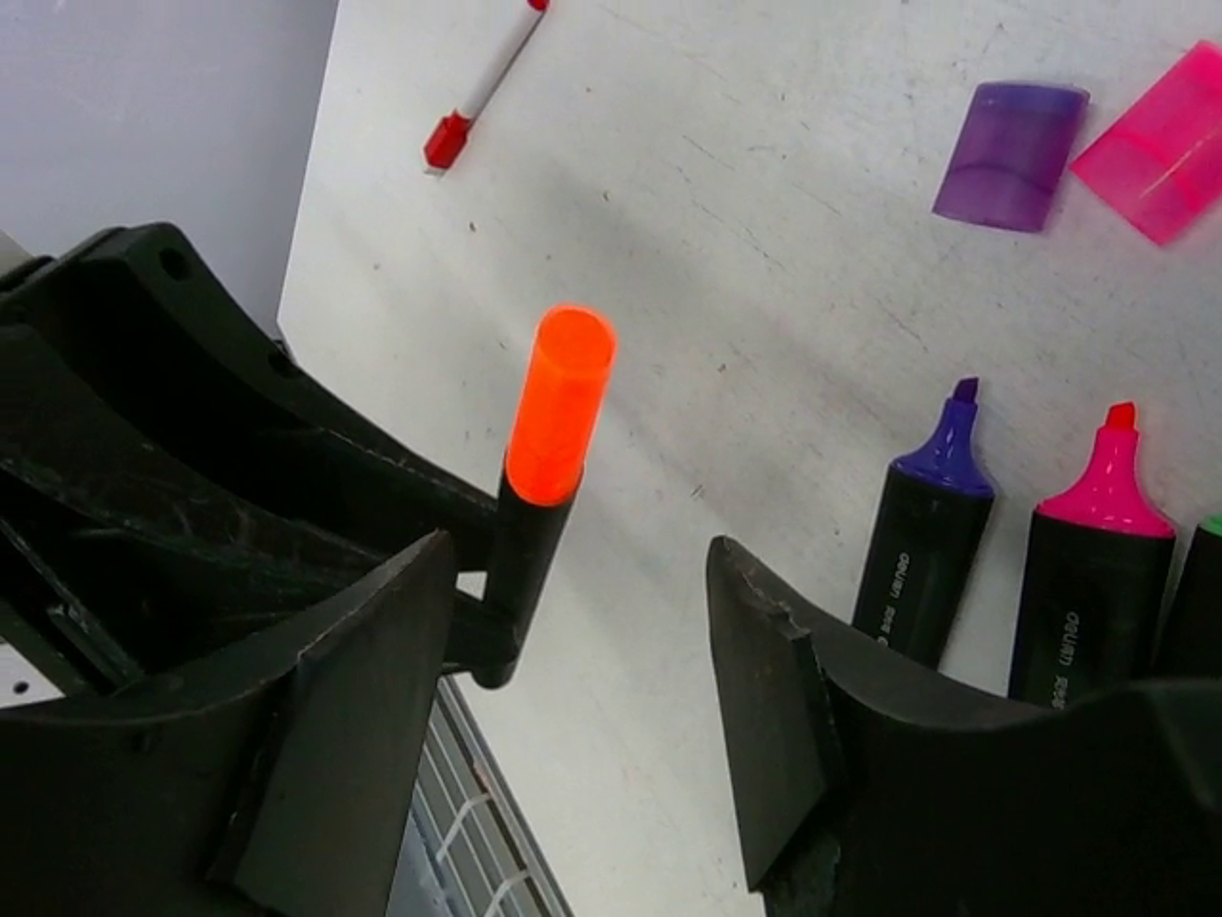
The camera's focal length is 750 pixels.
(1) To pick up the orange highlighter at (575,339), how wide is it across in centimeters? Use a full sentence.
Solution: To grasp the orange highlighter at (575,339), the gripper must open about 1.5 cm.
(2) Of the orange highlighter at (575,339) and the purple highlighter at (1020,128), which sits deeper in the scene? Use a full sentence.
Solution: In this photo, of the orange highlighter at (575,339) and the purple highlighter at (1020,128), the more distant one is the purple highlighter.
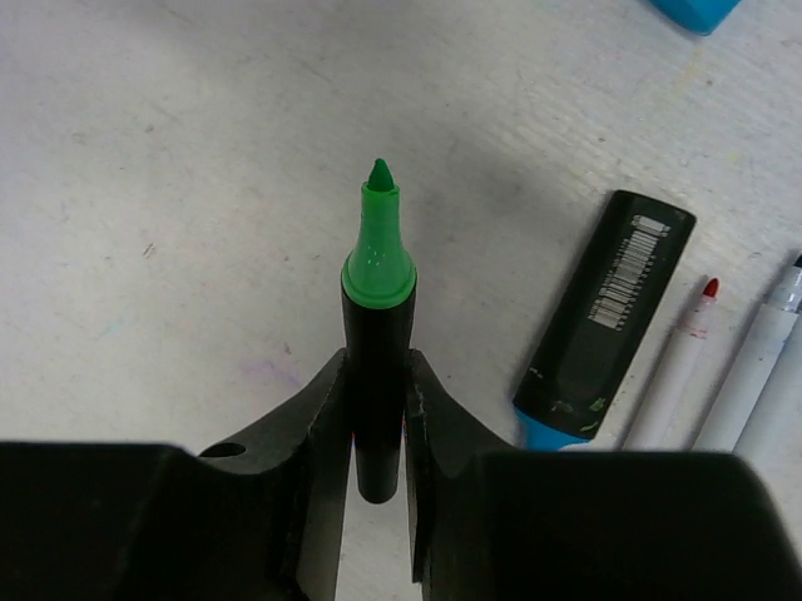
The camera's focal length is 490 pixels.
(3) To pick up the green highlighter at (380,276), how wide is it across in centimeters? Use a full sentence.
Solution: To grasp the green highlighter at (380,276), the gripper must open about 1.5 cm.
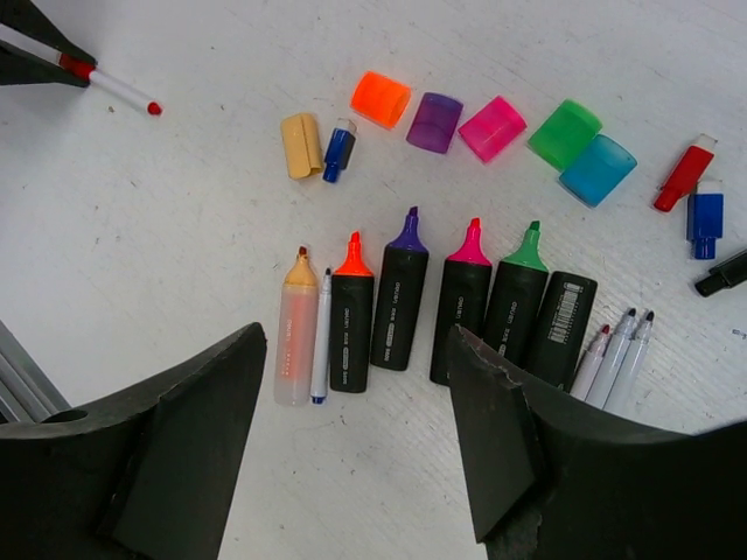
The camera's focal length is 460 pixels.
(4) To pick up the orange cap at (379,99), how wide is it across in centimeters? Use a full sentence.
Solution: To grasp the orange cap at (379,99), the gripper must open about 3.2 cm.
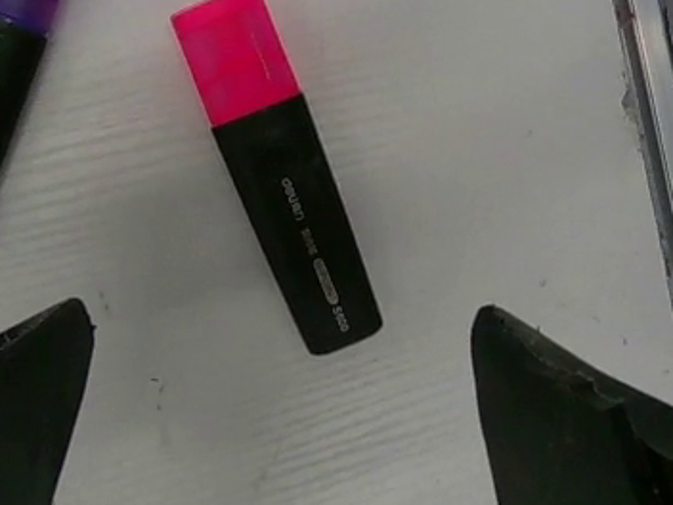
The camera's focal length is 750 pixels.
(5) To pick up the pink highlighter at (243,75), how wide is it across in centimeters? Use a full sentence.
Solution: To grasp the pink highlighter at (243,75), the gripper must open about 2.6 cm.
